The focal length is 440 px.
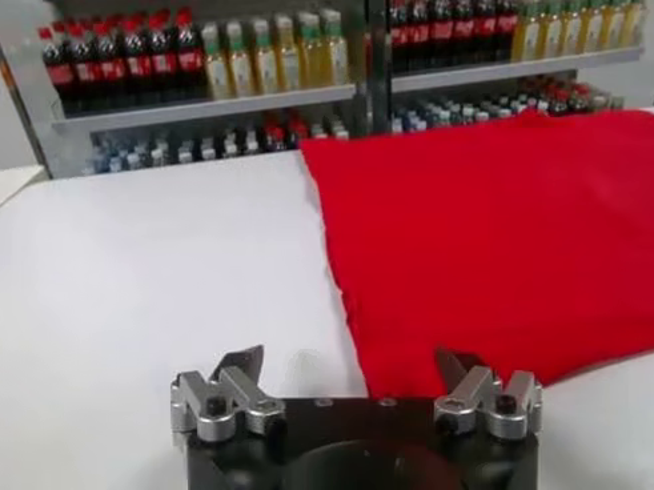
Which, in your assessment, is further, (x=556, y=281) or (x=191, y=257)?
(x=191, y=257)

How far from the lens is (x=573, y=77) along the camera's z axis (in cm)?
176.9

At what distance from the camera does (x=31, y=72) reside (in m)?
1.215

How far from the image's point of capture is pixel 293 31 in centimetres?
131.8

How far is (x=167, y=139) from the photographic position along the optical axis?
148.9 centimetres

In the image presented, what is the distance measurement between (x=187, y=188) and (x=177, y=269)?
0.593ft

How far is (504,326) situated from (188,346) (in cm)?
20.1

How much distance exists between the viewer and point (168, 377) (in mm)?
261

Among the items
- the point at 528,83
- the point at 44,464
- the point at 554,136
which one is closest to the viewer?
the point at 44,464

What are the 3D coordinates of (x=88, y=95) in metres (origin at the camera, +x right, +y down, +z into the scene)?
(-0.684, -0.429, 1.248)

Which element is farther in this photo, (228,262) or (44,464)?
(228,262)

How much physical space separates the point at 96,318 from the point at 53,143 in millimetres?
1195

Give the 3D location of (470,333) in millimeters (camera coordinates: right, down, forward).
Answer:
(88, 54, 269)

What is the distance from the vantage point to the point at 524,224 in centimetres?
38.0

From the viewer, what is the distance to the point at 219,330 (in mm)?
295

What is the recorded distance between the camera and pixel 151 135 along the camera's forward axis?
60.40 inches

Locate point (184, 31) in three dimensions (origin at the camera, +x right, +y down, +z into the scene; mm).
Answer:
(-400, -598, 1227)

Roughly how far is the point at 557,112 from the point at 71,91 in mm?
1545

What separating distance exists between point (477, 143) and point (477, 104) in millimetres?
1166

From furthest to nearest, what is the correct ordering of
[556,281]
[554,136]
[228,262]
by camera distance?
[554,136]
[228,262]
[556,281]

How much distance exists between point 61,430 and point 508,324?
0.265 m

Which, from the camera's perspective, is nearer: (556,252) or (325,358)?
(325,358)

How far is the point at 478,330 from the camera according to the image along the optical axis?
0.271 metres
